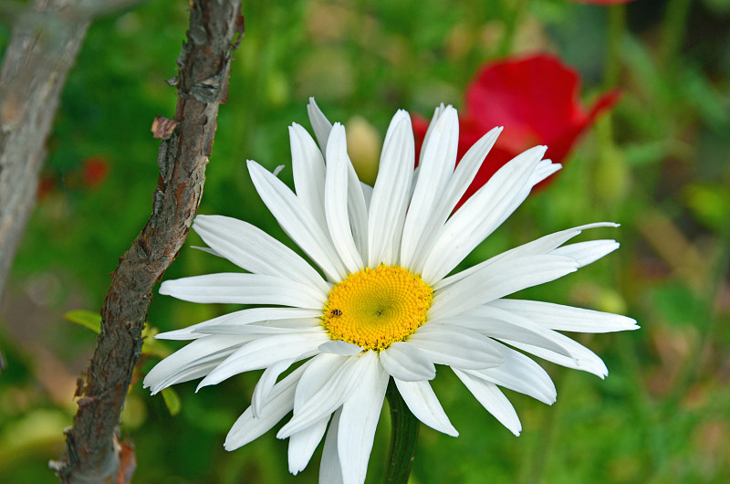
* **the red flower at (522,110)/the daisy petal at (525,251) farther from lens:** The red flower.
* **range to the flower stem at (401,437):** 9 in.
